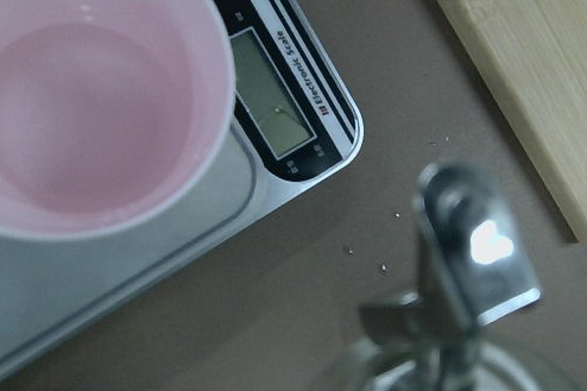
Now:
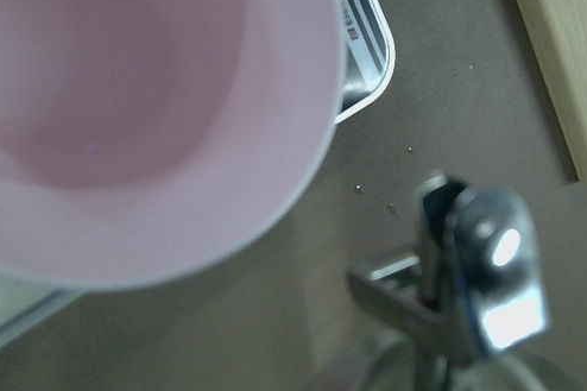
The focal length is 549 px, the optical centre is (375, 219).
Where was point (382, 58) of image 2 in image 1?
[352, 129]
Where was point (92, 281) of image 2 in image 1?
[30, 234]
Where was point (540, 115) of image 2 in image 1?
[524, 180]
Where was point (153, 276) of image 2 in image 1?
[78, 234]
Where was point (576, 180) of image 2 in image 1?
[575, 240]
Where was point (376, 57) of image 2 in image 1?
[346, 129]
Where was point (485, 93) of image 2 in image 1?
[464, 161]
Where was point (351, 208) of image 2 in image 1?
[342, 268]
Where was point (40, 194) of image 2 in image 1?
[31, 209]
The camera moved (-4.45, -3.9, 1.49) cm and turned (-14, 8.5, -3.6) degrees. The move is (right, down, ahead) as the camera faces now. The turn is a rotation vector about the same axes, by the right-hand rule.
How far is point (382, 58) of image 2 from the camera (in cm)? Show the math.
In image 1: (352, 129)
Lens distortion: small
Without the rotation = (352, 129) rotated by (14, -8.5, 3.6) degrees = (275, -25)
Shift in x = 275 - 382 = -107 px
Pixels from centre = 275 - 375 = -100 px
Depth = (focal length · move right - pixels from centre · move ahead) / shift = (549 · (-4.45) - (-100) · 1.49) / (-107) = (-2443.05 - (-149)) / (-107) = -2294.05 / (-107) = 21.4 cm
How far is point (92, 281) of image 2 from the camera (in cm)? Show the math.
In image 1: (30, 234)
Lens distortion: small
Without the rotation = (30, 234) rotated by (14, -8.5, 3.6) degrees = (-106, 63)
Shift in y = 63 - 281 = -218 px
Pixels from centre = 63 - 219 = -156 px
Depth = (focal length · move down - pixels from centre · move ahead) / shift = (549 · (-3.9) - (-156) · 1.49) / (-218) = (-2141.1 - (-232.44)) / (-218) = -1908.66 / (-218) = 8.8 cm
